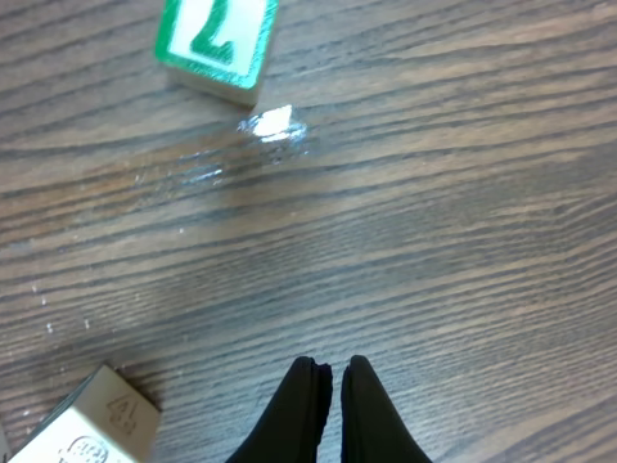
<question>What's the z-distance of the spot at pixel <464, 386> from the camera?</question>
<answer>I'd estimate 17.6 cm.</answer>
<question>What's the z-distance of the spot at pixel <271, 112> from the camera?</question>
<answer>I'd estimate 15.1 cm.</answer>
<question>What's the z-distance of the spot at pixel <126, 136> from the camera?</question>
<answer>I'd estimate 14.7 cm.</answer>
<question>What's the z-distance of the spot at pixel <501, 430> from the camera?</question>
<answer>I'd estimate 18.1 cm.</answer>
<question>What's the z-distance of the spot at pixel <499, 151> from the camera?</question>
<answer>I'd estimate 16.2 cm.</answer>
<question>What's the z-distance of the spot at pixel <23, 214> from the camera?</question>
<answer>I'd estimate 14.7 cm.</answer>
